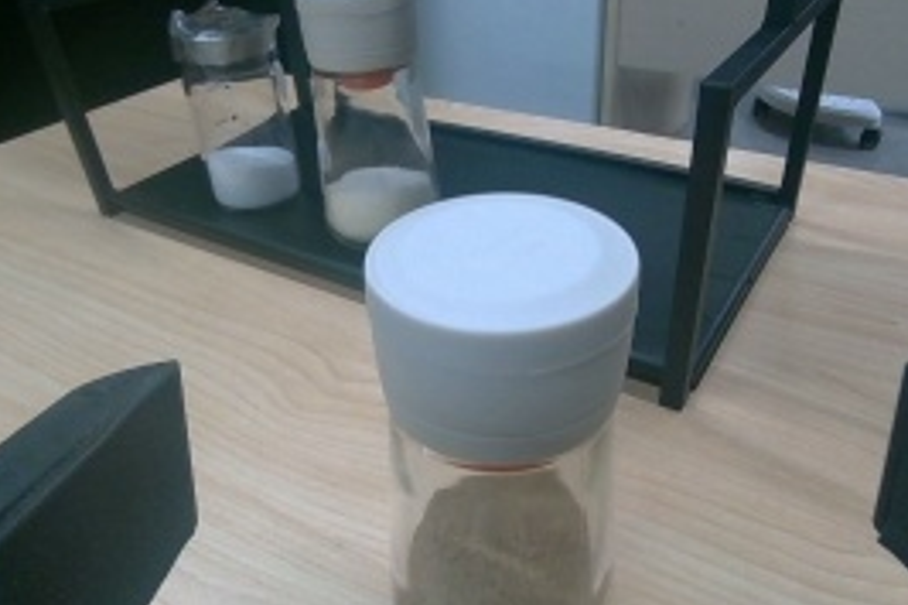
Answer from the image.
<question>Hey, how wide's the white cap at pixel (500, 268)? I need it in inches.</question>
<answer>~1.9 in</answer>
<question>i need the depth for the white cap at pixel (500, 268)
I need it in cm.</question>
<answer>~14.5 cm</answer>
